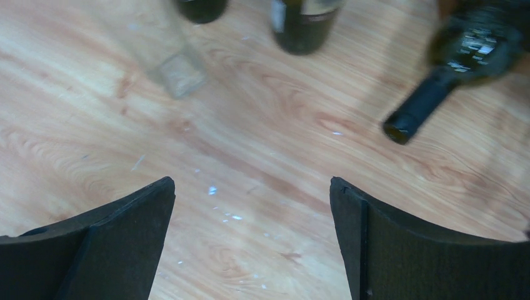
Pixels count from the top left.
Would a right-to-left scan of this photo reach the wine bottle near (x=475, y=50) before the dark bottle near (x=302, y=18)?
1. yes
2. no

1

Passing an item from the spot of the dark bottle near (x=302, y=18) to the spot of the wine bottle near (x=475, y=50), which image direction does it move: right or left?
1. right
2. left

1

